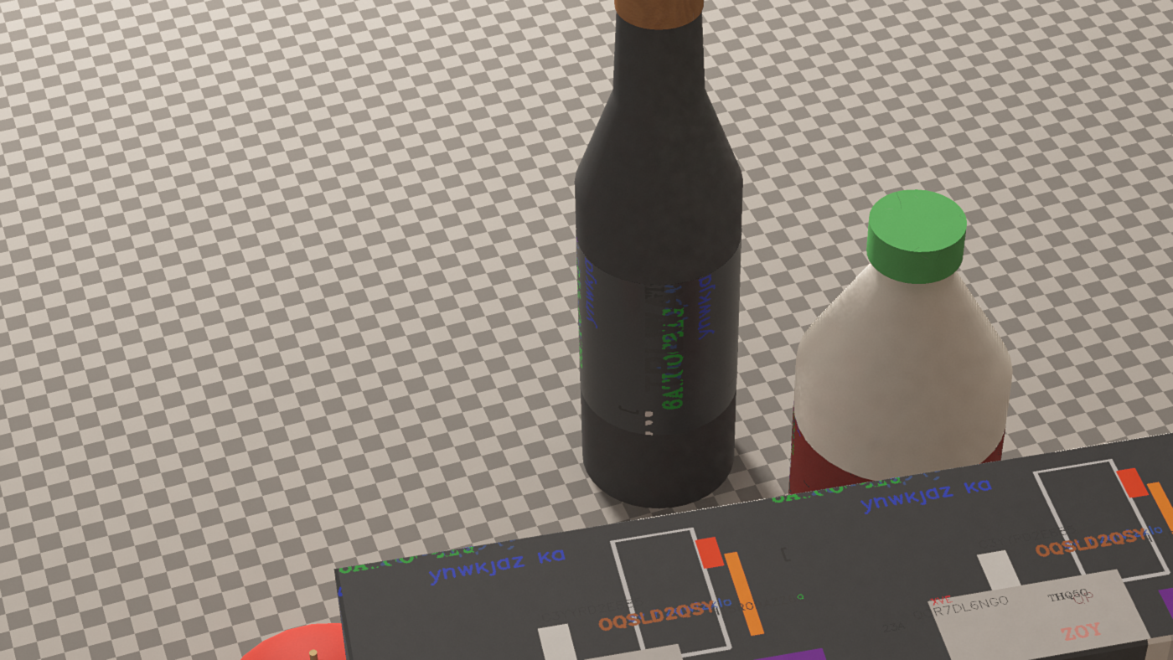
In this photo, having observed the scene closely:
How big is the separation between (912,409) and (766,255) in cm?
29.0

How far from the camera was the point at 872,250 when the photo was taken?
74.1 centimetres

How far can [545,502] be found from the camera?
93.1cm

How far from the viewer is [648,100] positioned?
0.813m

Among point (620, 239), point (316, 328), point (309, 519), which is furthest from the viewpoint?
point (316, 328)

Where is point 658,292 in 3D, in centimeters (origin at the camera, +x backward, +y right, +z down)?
(-85.2, 2.6, -1.3)

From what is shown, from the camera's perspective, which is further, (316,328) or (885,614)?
(316,328)

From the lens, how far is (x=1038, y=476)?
50.6 cm

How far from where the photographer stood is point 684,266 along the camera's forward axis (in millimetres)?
845

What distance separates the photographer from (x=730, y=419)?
91.9 cm

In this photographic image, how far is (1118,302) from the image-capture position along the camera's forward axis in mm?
1009

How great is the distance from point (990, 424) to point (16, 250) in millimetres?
475

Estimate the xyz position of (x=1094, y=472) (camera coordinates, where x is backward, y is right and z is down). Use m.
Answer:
(-0.507, 0.107, 0.030)

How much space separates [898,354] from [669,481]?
0.187 m

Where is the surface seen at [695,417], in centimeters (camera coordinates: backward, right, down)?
(-89.8, 4.1, 3.3)

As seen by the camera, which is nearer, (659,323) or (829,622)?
(829,622)

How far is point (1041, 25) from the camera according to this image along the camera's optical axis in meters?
1.156

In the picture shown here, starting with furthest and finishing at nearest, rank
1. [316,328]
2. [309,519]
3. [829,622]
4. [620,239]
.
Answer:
[316,328]
[309,519]
[620,239]
[829,622]

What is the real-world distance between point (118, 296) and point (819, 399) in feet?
1.237

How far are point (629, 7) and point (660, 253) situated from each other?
0.093 meters

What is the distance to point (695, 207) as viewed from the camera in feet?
2.731

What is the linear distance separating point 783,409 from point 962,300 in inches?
8.65

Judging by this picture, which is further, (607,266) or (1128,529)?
(607,266)
